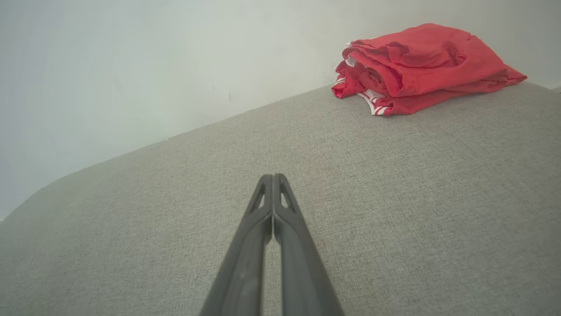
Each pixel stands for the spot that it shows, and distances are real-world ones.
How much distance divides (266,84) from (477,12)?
56.2cm

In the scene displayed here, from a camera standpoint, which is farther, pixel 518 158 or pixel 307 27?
pixel 307 27

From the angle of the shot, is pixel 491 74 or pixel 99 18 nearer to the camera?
pixel 491 74

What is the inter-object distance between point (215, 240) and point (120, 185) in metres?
0.235

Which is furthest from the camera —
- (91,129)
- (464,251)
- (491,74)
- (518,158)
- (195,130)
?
(91,129)

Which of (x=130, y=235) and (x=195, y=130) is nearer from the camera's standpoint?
(x=130, y=235)

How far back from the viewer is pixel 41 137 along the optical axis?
0.616 meters

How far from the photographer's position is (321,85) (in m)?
0.595

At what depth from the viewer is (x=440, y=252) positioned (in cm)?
14.4

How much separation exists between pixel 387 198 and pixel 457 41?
0.242 m

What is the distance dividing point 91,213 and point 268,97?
0.476 metres

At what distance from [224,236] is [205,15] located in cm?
53.1

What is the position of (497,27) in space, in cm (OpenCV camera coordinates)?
(56.9, -39.0, 52.4)

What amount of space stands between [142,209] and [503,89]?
19.10 inches

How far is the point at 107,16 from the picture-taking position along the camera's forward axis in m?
0.473

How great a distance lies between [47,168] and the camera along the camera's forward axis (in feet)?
2.224

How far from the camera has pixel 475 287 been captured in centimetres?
12.5

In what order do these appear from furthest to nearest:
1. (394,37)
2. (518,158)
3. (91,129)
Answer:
(91,129) → (394,37) → (518,158)

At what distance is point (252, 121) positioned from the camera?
389 mm

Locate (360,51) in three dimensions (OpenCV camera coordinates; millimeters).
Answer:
(111, -176, 299)

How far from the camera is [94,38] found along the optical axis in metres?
0.495

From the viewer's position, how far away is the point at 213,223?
219 mm

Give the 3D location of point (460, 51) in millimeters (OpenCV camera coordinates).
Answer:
(215, -150, 247)
